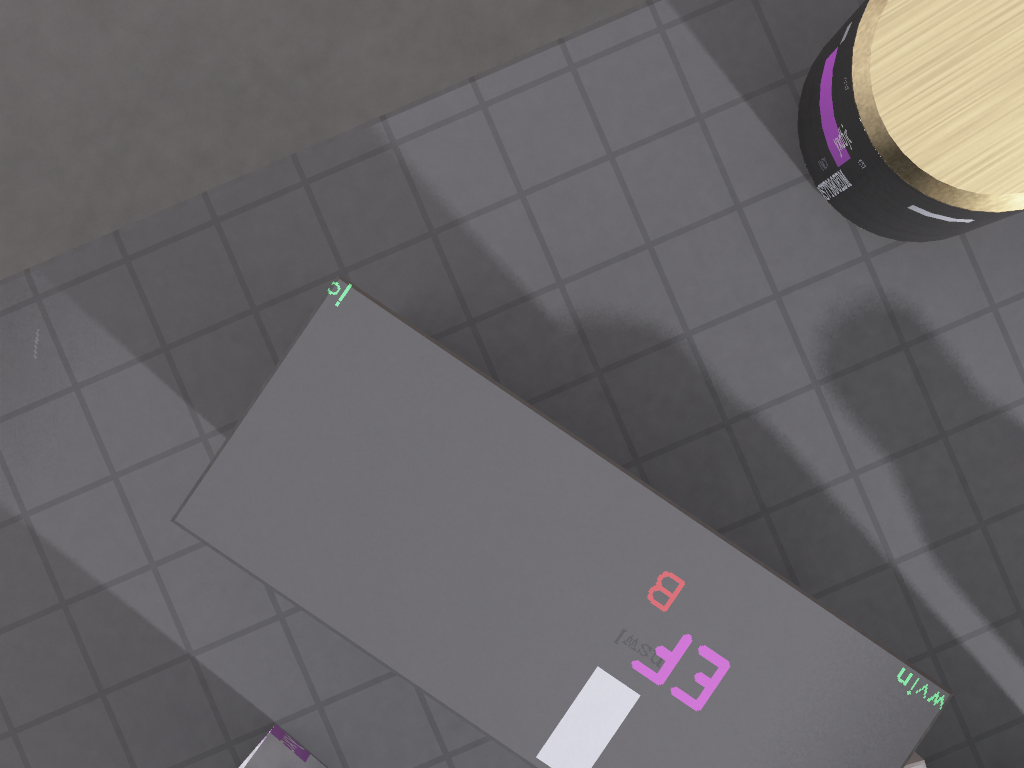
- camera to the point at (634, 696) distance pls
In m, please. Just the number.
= 0.439
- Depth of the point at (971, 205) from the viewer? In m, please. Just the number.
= 0.533
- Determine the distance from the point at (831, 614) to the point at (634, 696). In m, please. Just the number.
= 0.045
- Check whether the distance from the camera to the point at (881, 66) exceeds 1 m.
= No
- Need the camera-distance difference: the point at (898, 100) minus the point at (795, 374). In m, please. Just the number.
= -0.109
